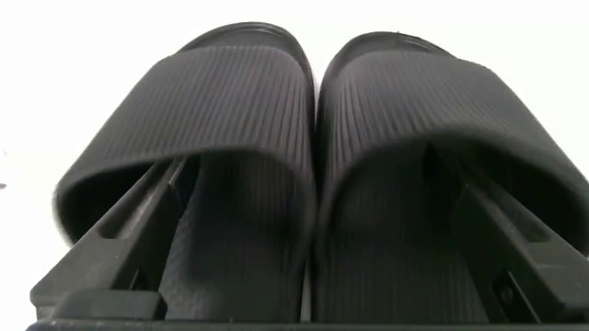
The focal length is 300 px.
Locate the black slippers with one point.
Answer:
(221, 137)

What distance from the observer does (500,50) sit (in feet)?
0.83

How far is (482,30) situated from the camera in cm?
26.0

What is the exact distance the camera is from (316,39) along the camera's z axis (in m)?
0.27

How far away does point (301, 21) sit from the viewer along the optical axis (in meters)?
0.27

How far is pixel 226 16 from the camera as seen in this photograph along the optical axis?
0.28 metres

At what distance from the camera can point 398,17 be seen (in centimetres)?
26.6

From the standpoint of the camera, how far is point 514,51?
249 mm
